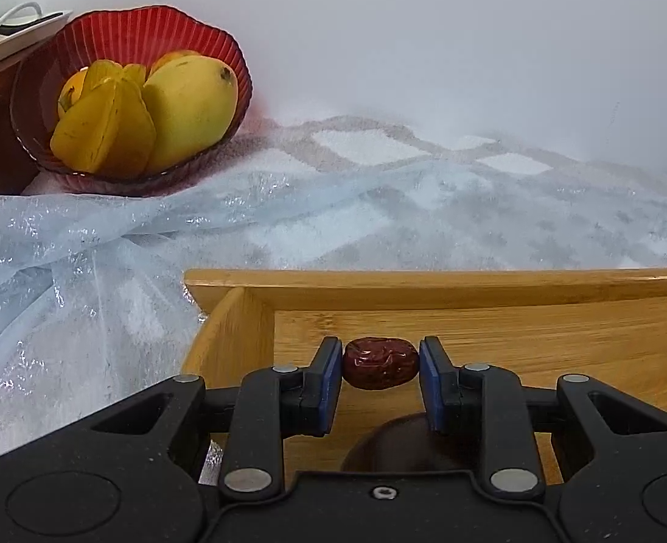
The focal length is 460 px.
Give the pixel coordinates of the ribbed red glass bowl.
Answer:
[143, 31]

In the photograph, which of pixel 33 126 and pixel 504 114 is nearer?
pixel 33 126

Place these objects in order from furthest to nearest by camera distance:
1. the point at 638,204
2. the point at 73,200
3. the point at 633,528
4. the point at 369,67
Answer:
the point at 369,67
the point at 638,204
the point at 73,200
the point at 633,528

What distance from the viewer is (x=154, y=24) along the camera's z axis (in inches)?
15.01

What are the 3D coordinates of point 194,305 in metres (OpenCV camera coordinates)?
(-0.072, 0.018, 0.228)

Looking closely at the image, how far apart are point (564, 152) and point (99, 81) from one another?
0.550 meters

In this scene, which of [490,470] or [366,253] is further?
[366,253]

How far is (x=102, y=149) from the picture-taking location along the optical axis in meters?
0.284

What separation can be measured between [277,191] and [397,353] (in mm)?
190

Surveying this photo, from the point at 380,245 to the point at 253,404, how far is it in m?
0.209

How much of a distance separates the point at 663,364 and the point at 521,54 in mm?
407

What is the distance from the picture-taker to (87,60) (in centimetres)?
35.6

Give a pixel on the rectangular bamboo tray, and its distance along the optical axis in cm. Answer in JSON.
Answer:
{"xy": [447, 281], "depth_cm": 22.5}

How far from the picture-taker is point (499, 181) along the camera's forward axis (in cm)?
38.7

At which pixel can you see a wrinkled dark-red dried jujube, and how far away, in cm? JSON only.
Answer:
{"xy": [380, 364], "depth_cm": 14.5}

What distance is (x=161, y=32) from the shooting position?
0.384m

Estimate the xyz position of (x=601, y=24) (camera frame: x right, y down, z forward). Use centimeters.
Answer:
(32.4, -30.3, 42.5)

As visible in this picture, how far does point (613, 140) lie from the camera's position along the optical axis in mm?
526

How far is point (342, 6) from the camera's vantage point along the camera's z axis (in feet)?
1.423

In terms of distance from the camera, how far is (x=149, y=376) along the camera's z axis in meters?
0.193
